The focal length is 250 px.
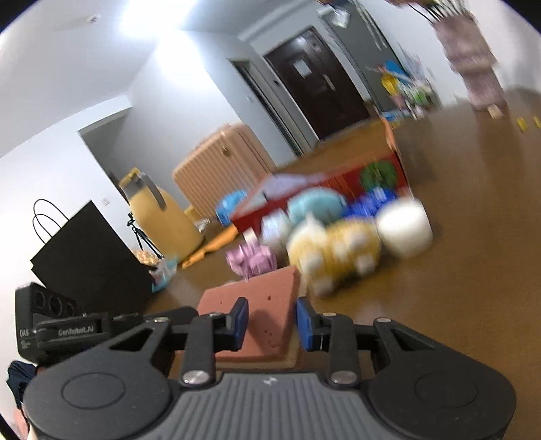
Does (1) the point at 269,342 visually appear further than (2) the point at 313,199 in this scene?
No

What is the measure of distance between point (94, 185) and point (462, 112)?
3.265 m

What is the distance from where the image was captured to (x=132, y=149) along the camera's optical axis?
11.227 ft

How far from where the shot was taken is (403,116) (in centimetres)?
209.4

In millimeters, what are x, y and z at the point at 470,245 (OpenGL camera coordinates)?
(195, -1, -191)

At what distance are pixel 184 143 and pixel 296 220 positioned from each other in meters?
3.275

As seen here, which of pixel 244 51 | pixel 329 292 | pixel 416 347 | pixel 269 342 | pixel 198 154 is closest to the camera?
pixel 416 347

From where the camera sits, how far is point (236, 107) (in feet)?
8.881

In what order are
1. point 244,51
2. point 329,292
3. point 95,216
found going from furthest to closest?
point 244,51, point 95,216, point 329,292

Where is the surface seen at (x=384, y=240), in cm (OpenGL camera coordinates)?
(12.2, 0.4, -25.3)

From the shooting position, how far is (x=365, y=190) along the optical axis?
34.9cm

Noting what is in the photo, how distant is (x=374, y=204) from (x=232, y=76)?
3.445 m

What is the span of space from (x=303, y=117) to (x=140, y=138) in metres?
3.004

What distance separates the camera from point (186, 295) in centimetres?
50.5

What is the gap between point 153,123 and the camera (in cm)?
301.8

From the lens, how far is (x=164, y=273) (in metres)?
0.658

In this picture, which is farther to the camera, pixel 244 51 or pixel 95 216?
pixel 244 51

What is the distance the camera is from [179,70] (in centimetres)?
243.0

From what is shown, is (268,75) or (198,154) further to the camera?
(268,75)

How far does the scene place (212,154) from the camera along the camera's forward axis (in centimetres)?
70.9

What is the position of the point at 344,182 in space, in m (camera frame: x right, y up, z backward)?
(0.106, 0.090, -0.353)

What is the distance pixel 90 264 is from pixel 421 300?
70.1cm

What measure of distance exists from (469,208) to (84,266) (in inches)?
30.82
